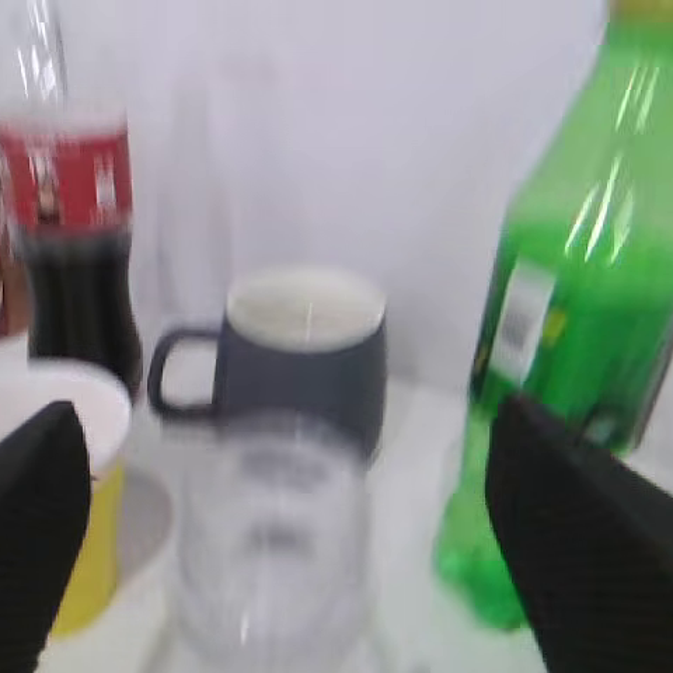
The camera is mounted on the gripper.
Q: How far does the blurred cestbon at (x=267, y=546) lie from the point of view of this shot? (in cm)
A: Close to 31.4 cm.
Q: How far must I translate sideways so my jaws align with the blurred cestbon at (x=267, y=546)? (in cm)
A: Roughly 0.9 cm to the left for the blurred cestbon at (x=267, y=546).
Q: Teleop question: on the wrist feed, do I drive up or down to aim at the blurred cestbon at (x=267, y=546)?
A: Down in the wrist-cam view.
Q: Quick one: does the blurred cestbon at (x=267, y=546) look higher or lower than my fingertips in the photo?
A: The blurred cestbon at (x=267, y=546) is lower in the photo.
